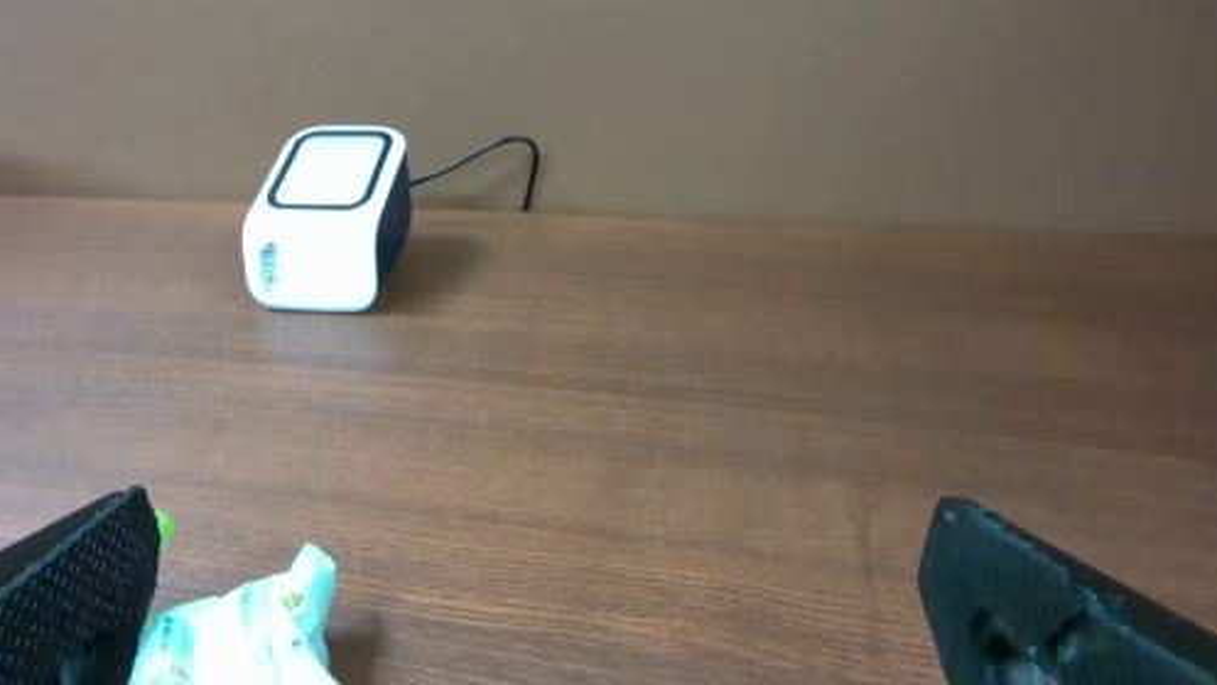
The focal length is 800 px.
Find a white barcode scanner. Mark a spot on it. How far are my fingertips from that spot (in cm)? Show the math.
Where the fingertips would meet: at (537, 532), depth ≈ 9.5 cm
White barcode scanner: at (327, 227), depth ≈ 49.2 cm
Forward = object depth − fingertip depth = 49.2 − 9.5 = 39.7 cm
Right of the fingertips ≈ -13.1 cm
Down from the fingertips ≈ -4.3 cm
Total distance = √(forward² + right² + down²) = √(39.7² + (-13.1)² + (-4.3)²) = 42.0 cm
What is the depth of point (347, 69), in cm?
62.5
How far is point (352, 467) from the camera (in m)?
0.38
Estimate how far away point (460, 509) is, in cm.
35.2
